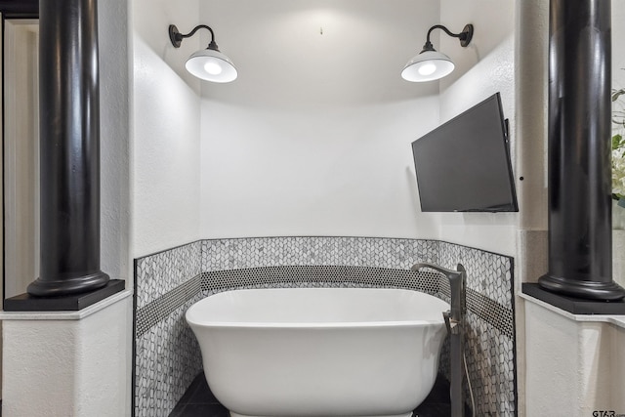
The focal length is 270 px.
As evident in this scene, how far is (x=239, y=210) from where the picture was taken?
2238 millimetres

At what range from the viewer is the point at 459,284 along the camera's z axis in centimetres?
143

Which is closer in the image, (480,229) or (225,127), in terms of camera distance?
(480,229)

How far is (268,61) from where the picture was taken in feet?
7.46

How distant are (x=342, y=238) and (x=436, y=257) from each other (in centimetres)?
74

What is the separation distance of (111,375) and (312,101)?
2148 millimetres

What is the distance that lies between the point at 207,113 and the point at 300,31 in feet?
3.39

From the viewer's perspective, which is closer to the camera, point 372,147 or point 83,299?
point 83,299

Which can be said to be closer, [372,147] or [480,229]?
[480,229]

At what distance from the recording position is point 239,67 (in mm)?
2264

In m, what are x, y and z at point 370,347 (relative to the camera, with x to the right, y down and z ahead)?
(0.30, 0.71, 1.39)

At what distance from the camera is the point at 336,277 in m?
2.21

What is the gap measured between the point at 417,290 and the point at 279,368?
1236 mm

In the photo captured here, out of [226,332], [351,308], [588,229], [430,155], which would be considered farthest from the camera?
[351,308]

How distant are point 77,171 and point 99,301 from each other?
556 millimetres

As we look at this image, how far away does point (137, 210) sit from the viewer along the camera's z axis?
54.9 inches

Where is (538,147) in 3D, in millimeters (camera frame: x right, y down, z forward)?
(1055, -283, 1271)

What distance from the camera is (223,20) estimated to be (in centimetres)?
225

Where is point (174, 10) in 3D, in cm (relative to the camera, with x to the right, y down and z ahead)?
(-93, -133, 183)

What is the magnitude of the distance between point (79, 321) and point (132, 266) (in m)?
0.34

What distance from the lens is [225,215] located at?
87.7 inches

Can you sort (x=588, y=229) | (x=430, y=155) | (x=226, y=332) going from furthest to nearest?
(x=430, y=155) > (x=226, y=332) > (x=588, y=229)

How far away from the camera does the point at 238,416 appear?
1.48m
